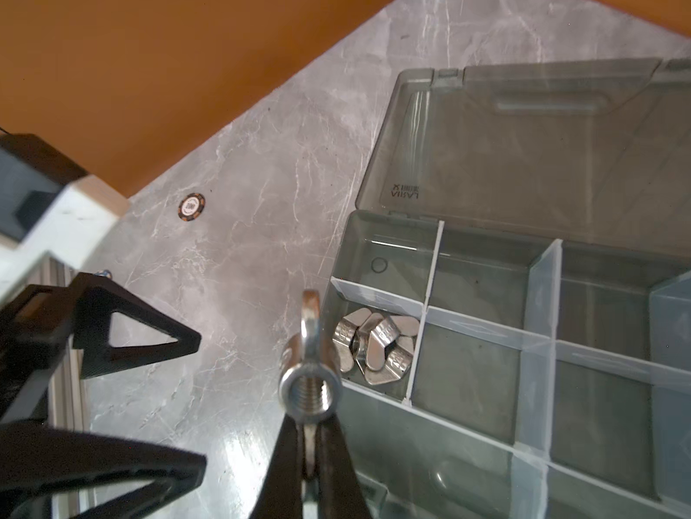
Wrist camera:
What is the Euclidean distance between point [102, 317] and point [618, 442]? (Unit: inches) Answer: Around 13.6 in
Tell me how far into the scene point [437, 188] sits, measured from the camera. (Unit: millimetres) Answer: Around 306 mm
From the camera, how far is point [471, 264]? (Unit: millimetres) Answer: Around 271 mm
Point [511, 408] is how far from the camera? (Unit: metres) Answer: Around 0.231 m
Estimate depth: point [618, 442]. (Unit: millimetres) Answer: Around 216 mm
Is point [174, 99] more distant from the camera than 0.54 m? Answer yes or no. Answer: No
